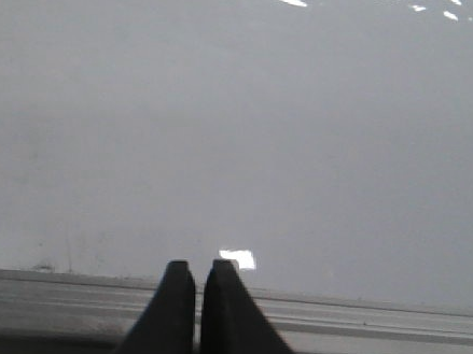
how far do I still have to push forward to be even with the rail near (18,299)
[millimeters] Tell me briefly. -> About 43 millimetres along the axis.
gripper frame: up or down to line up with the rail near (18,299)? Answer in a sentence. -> It's down.
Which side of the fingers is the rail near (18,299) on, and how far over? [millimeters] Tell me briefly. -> Roughly 56 millimetres to the left.
